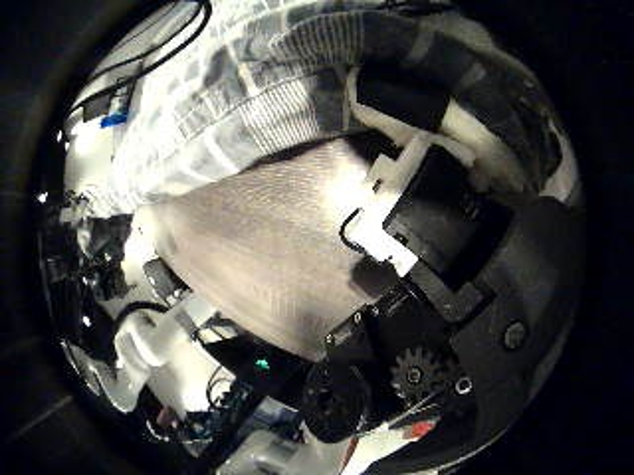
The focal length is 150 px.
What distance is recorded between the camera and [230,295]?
0.195m

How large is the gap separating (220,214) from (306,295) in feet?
0.374

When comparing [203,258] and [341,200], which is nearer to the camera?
[341,200]

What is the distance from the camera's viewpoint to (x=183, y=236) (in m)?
0.194

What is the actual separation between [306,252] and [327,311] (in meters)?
0.063

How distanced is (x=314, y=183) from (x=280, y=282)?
0.313ft

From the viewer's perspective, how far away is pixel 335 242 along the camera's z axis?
9.9cm

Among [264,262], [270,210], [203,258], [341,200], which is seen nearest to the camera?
[341,200]

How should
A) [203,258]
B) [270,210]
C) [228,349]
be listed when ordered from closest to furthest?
1. [270,210]
2. [203,258]
3. [228,349]

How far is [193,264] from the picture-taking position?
21.5 centimetres

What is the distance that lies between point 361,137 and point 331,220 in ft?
0.171

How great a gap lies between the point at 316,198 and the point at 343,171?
24 millimetres

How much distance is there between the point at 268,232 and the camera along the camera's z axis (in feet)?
0.389

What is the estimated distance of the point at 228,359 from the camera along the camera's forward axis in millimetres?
335

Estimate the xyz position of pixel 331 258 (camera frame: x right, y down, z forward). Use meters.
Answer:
(0.014, 0.018, 0.105)

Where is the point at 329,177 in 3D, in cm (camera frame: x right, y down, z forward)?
(1.1, -3.3, 8.5)

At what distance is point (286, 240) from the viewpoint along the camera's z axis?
11.5 cm

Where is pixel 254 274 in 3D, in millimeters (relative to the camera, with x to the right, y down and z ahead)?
(-60, 42, 147)

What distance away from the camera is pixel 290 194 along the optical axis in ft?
0.324

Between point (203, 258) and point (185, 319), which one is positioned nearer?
point (203, 258)

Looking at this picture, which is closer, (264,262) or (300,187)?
(300,187)

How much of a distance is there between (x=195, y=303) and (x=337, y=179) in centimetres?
50.8

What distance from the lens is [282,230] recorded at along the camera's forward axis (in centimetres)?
11.3
